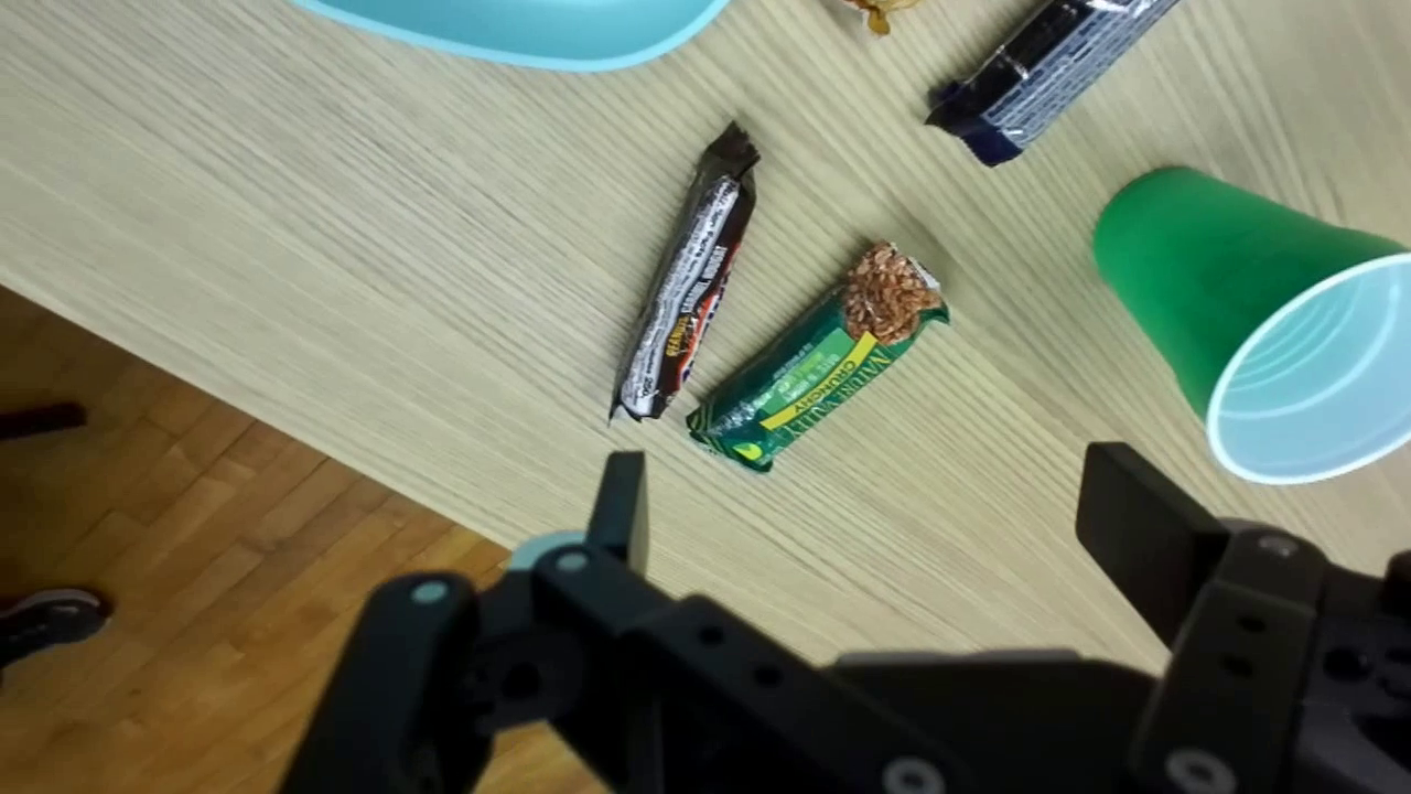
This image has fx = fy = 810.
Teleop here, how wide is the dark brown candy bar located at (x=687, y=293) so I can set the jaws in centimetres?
2.8
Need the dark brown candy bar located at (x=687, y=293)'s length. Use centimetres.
12.8
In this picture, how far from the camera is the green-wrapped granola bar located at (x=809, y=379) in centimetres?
35.7
